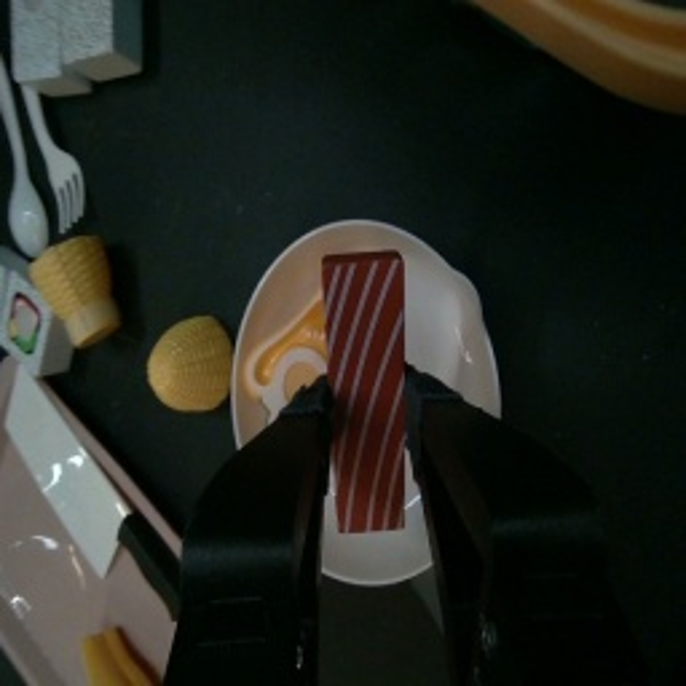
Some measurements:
the red strip located at (x=365, y=376) distance from lens - 0.13 m.
camera-nearest of point (x=435, y=322) and point (x=17, y=462) - Point (x=435, y=322).
camera range to point (x=668, y=596) - 0.17 m.
Euclidean distance the red strip located at (x=365, y=376) to point (x=17, y=462) - 0.32 m.
closer to viewer point (x=156, y=309) vs point (x=464, y=451) - Point (x=464, y=451).
point (x=258, y=454) camera distance - 0.09 m.
measured distance point (x=258, y=454) to point (x=446, y=365) - 0.12 m.
